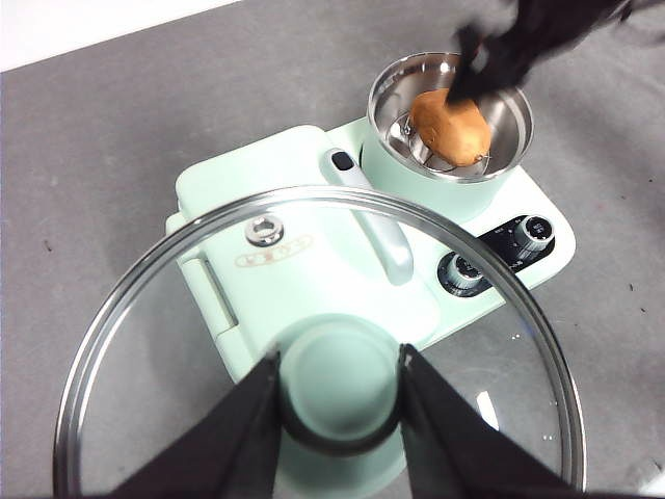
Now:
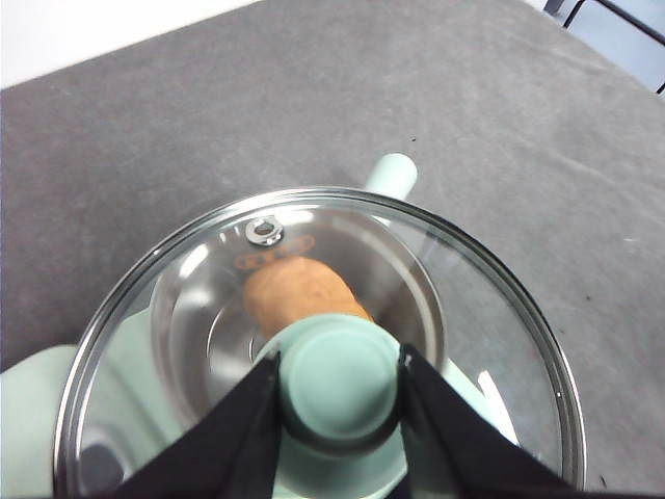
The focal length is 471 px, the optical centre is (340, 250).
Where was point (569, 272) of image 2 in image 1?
[640, 162]
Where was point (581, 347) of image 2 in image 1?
[637, 210]
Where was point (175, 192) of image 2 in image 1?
[355, 74]
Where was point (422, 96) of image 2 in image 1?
hidden
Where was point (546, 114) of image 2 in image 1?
[647, 49]
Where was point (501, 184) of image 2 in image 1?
[597, 95]
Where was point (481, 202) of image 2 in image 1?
[578, 105]
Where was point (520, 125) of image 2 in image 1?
[622, 55]
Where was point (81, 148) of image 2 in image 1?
[298, 40]
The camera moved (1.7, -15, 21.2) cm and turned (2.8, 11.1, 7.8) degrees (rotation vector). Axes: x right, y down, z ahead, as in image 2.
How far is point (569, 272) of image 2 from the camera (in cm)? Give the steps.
In image 1: (640, 162)
Lens distortion: small
Without the rotation = (640, 162) rotated by (-2.8, -11.1, -7.8) degrees = (512, 163)
Parallax in y = 163 - 272 = -109 px
Pixels from centre = 163 - 250 = -87 px
Depth = (focal length * move down - pixels from centre * move ahead) / parallax = (471 * (-15) - (-87) * 21.2) / (-109) = (-7065 - (-1844.4)) / (-109) = -5220.6 / (-109) = 47.9 cm
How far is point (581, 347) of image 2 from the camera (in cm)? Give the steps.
In image 1: (637, 210)
Lens distortion: small
Without the rotation = (637, 210) rotated by (-2.8, -11.1, -7.8) degrees = (516, 205)
Parallax in y = 205 - 347 = -142 px
Pixels from centre = 205 - 250 = -45 px
Depth = (focal length * move down - pixels from centre * move ahead) / parallax = (471 * (-15) - (-45) * 21.2) / (-142) = (-7065 - (-954)) / (-142) = -6111 / (-142) = 43.0 cm
